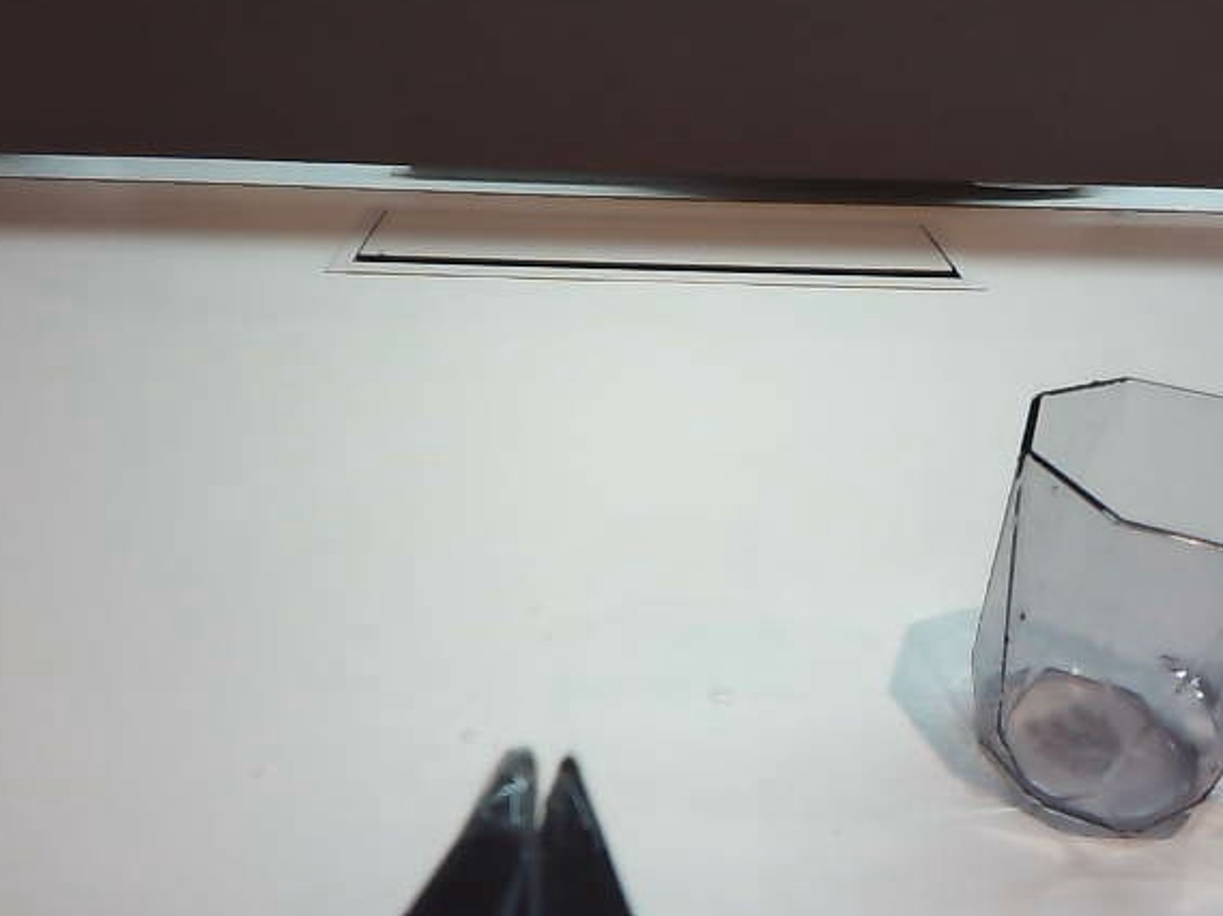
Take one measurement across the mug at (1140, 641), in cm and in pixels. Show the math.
Real size ≈ 12.1 cm
Edges: (1121, 833), (1167, 386)
Size in pixels = √((1167 − 1121)² + (833 − 386)²) = 449 px
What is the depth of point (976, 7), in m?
0.634
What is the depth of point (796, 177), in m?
0.699
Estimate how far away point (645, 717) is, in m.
0.295
